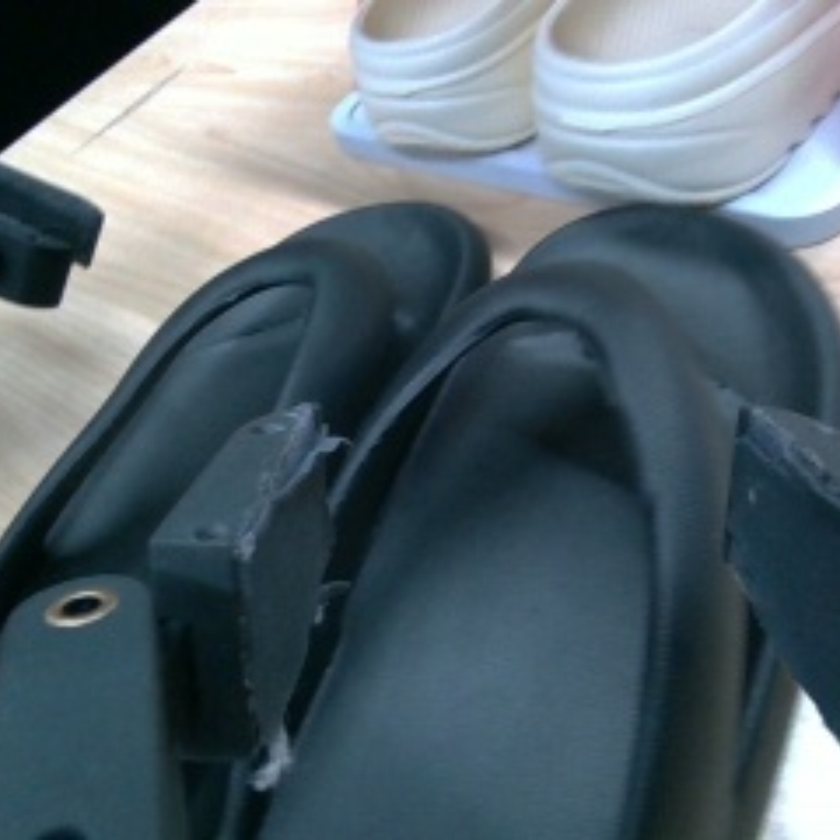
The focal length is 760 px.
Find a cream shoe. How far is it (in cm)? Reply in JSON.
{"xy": [687, 85], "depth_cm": 21.9}
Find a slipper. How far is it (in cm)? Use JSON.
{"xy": [523, 708], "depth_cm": 17.1}
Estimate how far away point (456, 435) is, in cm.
21.4
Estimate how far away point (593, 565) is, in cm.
18.7
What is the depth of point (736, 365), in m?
0.212
